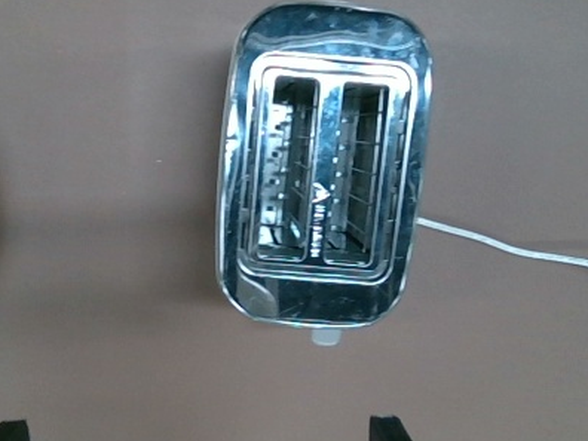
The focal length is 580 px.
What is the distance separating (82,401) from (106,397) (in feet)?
0.092

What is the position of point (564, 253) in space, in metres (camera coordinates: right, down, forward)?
(0.298, 0.036, 0.664)

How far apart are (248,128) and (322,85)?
0.064m

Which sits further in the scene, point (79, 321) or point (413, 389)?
point (413, 389)

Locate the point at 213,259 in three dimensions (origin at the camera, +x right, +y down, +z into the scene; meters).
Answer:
(-0.090, 0.042, 0.627)

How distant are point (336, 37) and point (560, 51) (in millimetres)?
325

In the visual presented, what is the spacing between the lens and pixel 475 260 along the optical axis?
2.152 ft

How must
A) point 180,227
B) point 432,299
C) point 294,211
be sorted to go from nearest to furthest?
point 294,211 < point 180,227 < point 432,299

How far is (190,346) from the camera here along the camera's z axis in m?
0.639

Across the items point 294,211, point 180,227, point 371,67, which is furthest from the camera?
point 180,227

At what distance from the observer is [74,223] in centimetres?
60.7

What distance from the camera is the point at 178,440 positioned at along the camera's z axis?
0.654 metres

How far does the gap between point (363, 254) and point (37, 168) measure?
1.187 ft

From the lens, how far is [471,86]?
626mm

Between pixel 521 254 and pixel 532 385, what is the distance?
0.510ft

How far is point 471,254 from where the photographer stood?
0.654 m

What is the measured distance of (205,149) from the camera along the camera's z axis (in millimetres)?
608

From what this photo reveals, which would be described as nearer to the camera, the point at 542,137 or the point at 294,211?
the point at 294,211

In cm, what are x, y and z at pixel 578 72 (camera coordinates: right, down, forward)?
(29.9, -15.7, 63.5)

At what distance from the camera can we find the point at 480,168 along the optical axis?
641mm

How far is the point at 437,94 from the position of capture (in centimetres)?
62.4

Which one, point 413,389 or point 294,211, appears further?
point 413,389

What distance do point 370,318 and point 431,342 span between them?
23.2cm
